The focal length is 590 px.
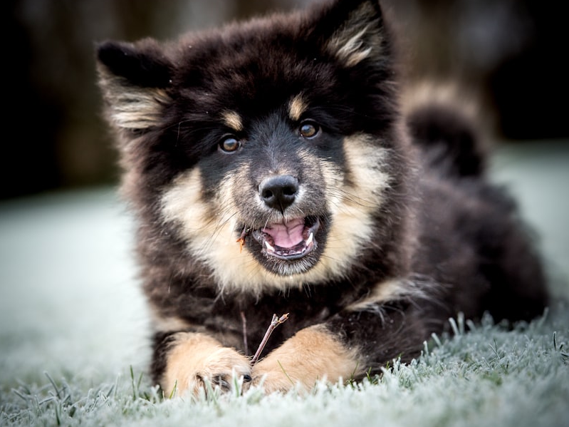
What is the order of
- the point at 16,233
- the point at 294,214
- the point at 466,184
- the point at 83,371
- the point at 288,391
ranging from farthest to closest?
the point at 16,233
the point at 466,184
the point at 83,371
the point at 294,214
the point at 288,391

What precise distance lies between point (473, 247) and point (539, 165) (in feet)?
37.4

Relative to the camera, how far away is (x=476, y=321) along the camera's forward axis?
3347mm

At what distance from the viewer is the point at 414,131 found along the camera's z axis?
14.9ft

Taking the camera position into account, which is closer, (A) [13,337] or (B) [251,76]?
(B) [251,76]

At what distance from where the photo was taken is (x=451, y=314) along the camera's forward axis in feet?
10.4

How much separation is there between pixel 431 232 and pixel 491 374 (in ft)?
4.40

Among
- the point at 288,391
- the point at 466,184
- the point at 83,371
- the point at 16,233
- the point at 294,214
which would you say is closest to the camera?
the point at 288,391

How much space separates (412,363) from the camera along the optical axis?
7.65 feet

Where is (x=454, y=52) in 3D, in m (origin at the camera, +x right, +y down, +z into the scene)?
(5.86, -5.54, 20.45)

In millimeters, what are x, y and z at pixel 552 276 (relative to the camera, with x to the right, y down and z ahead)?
(2118, 496, 4701)

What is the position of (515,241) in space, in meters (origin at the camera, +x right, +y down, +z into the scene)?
(1.49, 0.18, 3.83)

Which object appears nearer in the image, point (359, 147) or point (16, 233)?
point (359, 147)

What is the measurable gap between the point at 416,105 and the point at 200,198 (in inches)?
98.8

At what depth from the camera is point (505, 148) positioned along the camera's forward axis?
17.1 meters

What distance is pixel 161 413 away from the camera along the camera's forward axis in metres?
1.98

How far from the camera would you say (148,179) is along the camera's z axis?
288cm

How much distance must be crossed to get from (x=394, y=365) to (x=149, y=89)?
169cm

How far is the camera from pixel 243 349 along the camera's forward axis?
2.64 meters

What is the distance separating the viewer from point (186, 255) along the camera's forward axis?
2832 mm

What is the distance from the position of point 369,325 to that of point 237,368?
2.10 ft

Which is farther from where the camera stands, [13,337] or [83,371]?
[13,337]

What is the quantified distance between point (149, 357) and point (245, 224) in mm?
887
